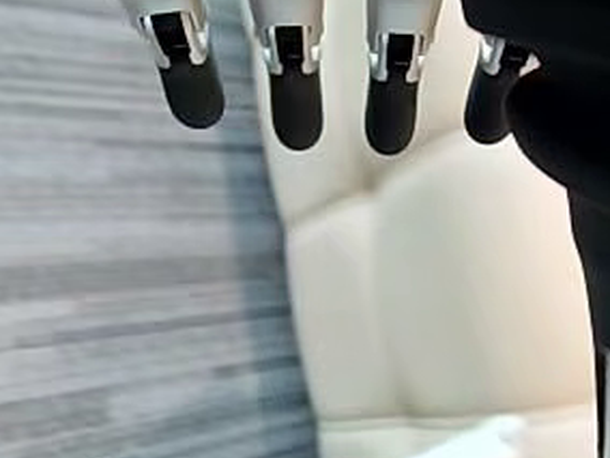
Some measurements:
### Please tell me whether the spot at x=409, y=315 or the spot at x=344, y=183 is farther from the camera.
Looks like the spot at x=344, y=183.

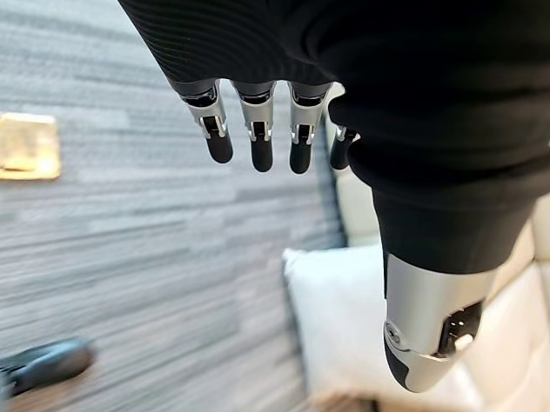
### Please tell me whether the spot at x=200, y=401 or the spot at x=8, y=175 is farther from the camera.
Looks like the spot at x=200, y=401.

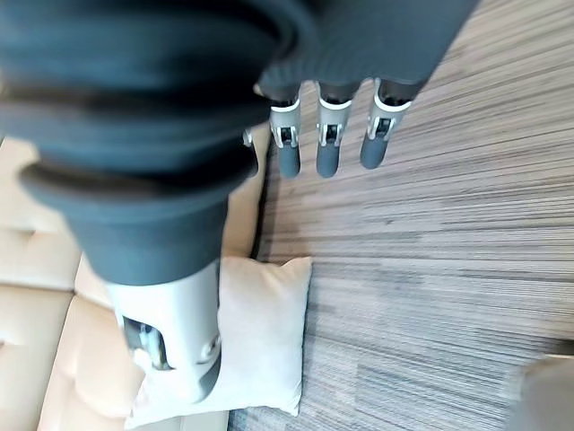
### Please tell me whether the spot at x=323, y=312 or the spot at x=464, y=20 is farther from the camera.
Looks like the spot at x=323, y=312.

